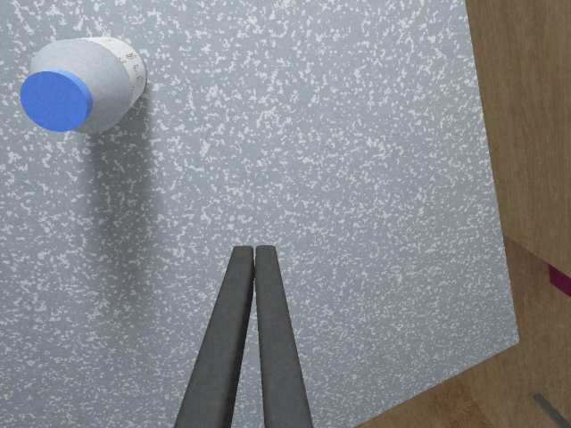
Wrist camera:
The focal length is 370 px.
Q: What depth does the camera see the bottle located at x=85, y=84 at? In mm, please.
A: approximately 197 millimetres
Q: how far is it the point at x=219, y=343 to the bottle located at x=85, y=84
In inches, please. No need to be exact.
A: approximately 6 inches
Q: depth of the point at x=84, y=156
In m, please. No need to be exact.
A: approximately 0.36 metres
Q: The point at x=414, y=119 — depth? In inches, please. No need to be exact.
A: approximately 16 inches
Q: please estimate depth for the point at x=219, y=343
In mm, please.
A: approximately 115 millimetres
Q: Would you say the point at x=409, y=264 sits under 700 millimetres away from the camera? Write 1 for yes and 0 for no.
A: 1
